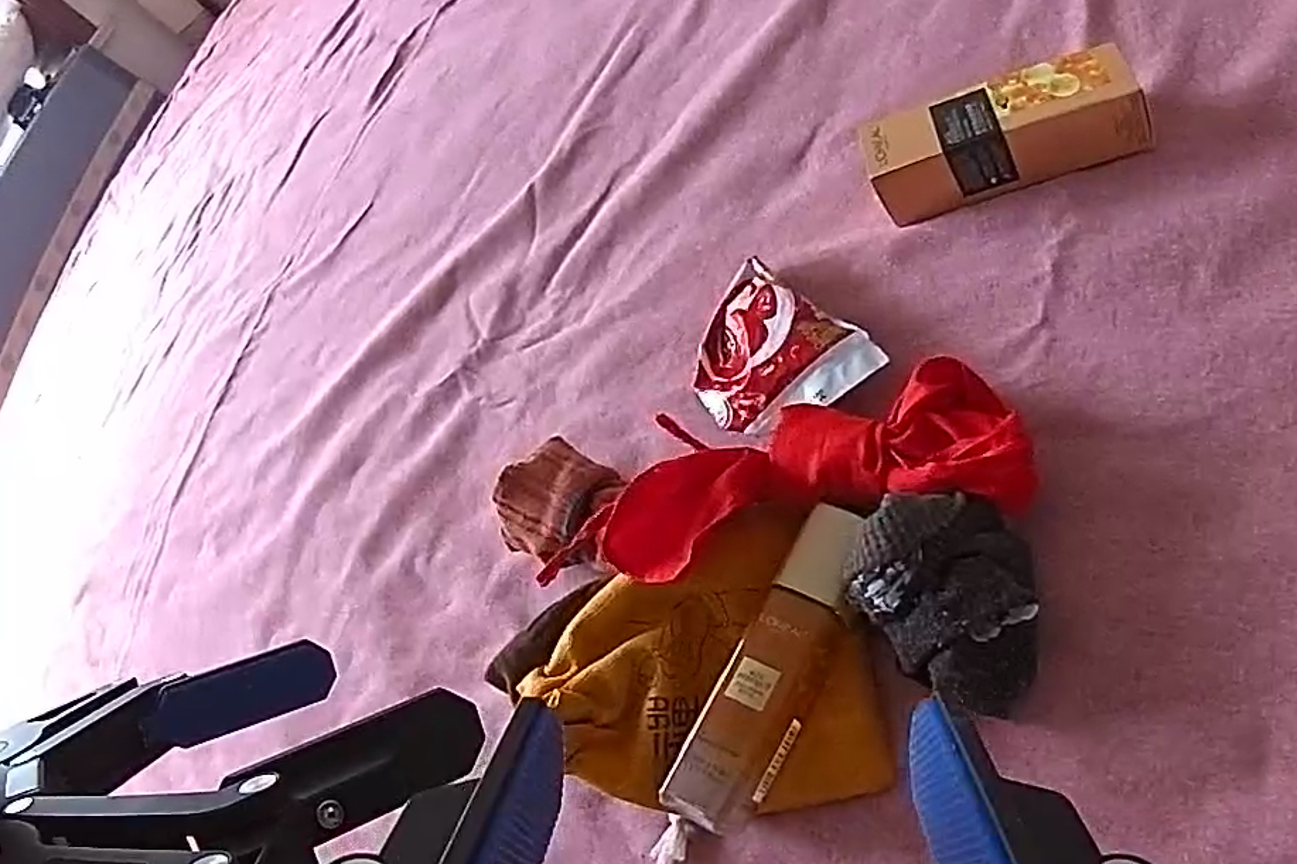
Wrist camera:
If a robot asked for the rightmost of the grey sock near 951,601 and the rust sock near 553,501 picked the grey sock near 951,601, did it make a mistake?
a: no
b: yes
a
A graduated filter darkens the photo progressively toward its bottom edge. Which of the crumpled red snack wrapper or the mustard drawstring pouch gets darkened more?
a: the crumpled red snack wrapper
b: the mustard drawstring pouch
b
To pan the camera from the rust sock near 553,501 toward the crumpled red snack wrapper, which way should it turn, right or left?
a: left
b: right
b
